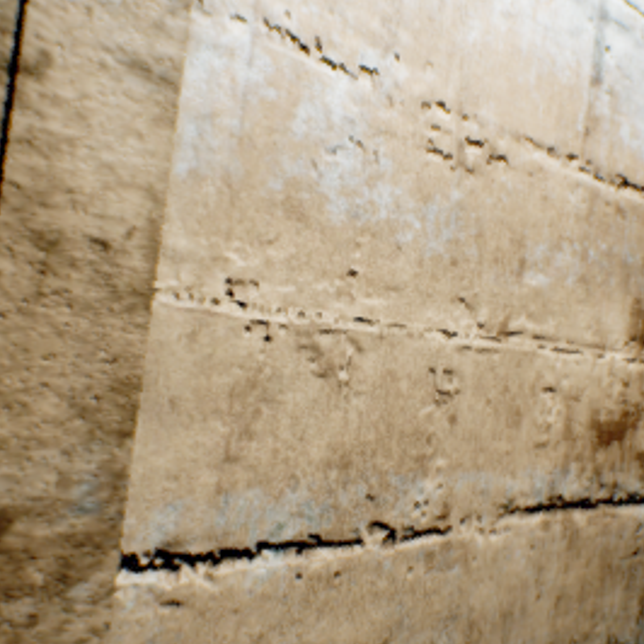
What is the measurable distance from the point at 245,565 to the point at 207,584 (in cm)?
6

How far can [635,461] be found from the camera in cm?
158

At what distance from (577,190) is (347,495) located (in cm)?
71

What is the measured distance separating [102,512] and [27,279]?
26cm

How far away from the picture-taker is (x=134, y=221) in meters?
0.84

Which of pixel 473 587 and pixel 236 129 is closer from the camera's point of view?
pixel 236 129

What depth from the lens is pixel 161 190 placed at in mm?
852

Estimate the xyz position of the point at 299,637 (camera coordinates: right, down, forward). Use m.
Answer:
(-0.03, 0.43, 1.06)

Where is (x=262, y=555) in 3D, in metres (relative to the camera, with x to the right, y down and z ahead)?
(-0.07, 0.30, 1.01)

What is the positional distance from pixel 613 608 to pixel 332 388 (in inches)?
36.3

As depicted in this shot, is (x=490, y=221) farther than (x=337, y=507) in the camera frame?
Yes

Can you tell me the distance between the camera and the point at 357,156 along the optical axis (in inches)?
41.9

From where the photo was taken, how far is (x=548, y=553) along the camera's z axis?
55.5 inches

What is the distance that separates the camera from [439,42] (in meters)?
1.15

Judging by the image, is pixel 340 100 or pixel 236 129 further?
pixel 340 100

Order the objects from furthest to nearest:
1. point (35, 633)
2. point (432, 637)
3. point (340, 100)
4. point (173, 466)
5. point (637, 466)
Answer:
point (637, 466) > point (432, 637) > point (340, 100) > point (173, 466) > point (35, 633)

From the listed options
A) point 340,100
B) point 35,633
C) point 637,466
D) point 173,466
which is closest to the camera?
point 35,633

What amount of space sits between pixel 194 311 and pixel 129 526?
0.84 feet

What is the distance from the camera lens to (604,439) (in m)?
1.50

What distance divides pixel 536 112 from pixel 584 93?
0.50 ft

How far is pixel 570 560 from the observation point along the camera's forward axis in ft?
4.77

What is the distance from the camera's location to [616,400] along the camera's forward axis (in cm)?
152

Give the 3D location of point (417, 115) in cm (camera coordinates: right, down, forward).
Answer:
(14, -30, 113)
